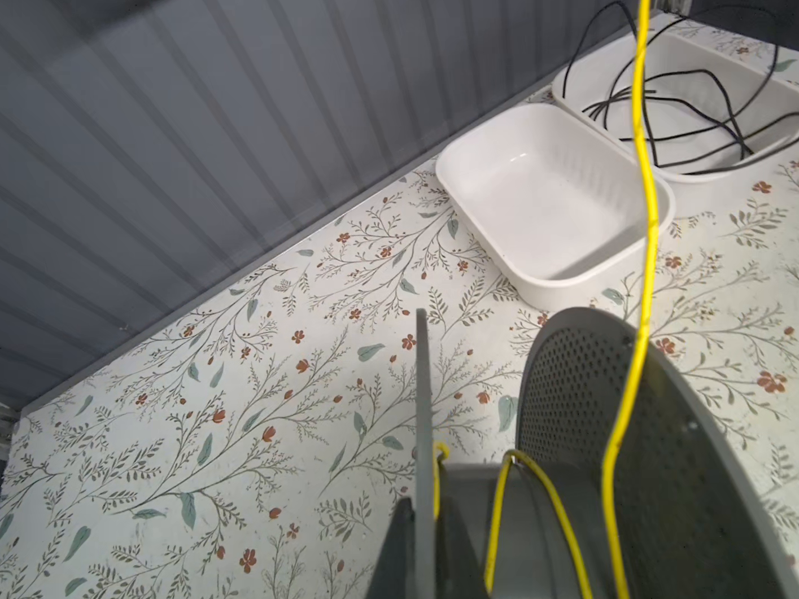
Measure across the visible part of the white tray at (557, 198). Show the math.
Physical span: about 17.4 cm
Opposite edges: (485, 250), (617, 144)
Span in pixels = sqrt((617 - 485)^2 + (250 - 144)^2) = 169 px
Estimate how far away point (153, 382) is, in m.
0.482
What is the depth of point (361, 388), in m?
0.400
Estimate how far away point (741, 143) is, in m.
0.405
